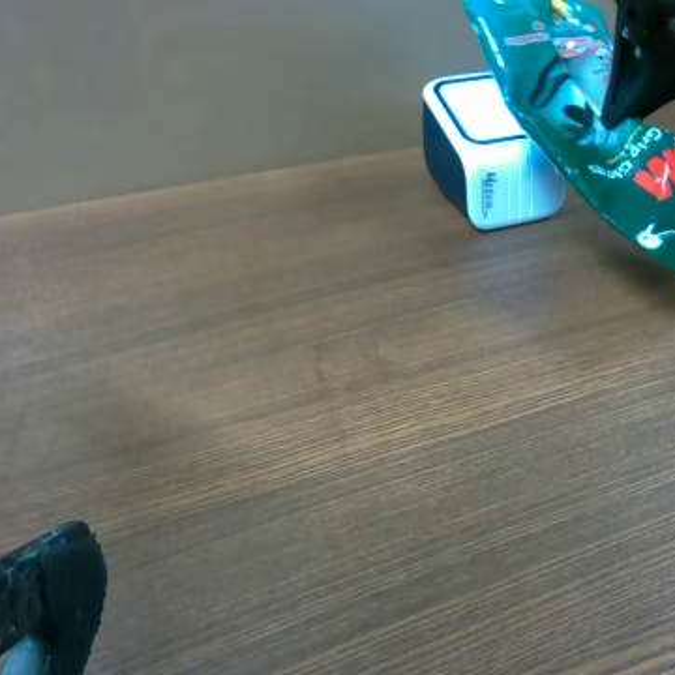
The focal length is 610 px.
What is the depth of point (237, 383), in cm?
35.1
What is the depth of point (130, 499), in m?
0.288
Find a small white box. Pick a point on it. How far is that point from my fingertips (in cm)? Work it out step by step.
Where the fingertips would meet: pixel (415, 554), depth ≈ 9.5 cm
Small white box: pixel (495, 175), depth ≈ 46.1 cm
Ahead = object depth − fingertip depth = 46.1 − 9.5 = 36.6 cm
Right of the fingertips ≈ 5.7 cm
Down from the fingertips ≈ -15.8 cm
Distance = √(ahead² + right² + down²) = √(36.6² + 5.7² + (-15.8)²) = 40.3 cm
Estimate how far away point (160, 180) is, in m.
0.560
